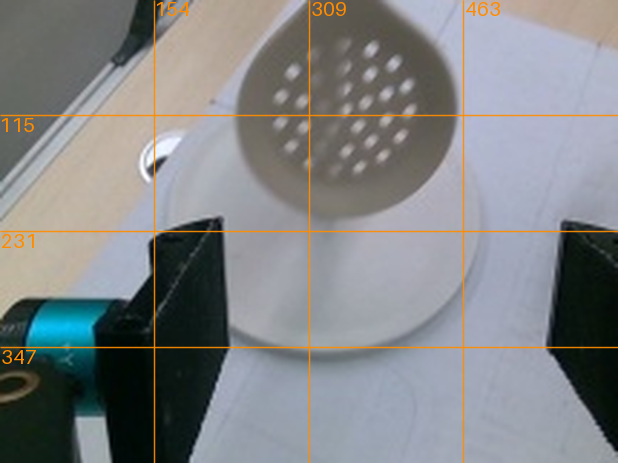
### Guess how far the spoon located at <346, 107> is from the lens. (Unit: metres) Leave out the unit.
0.296

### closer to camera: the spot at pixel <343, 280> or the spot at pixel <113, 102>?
spot at pixel <343, 280>

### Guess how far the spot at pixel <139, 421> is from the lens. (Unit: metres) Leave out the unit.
0.075

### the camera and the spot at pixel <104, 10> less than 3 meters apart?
yep

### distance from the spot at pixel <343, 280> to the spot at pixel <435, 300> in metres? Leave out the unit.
0.058

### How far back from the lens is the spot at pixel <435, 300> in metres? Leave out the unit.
0.382

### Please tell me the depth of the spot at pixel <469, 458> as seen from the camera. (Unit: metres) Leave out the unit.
0.345

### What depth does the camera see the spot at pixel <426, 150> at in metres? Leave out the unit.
0.301

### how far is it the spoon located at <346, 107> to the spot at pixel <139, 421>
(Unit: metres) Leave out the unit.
0.238

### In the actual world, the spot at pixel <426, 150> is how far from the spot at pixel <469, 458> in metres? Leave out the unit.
0.175

